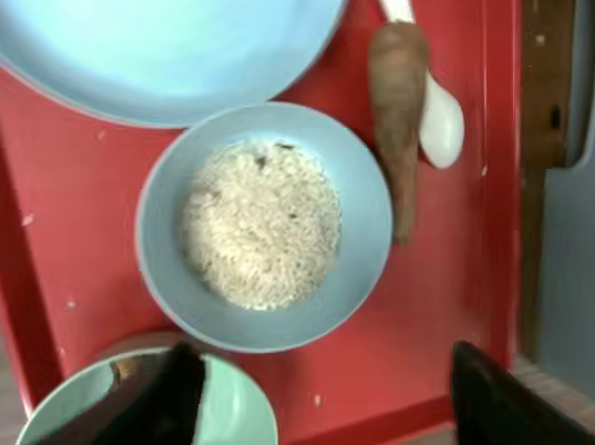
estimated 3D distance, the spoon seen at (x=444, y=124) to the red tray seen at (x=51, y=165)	214mm
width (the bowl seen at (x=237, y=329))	120mm
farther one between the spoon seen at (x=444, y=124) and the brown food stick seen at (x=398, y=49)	the spoon
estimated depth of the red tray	203mm
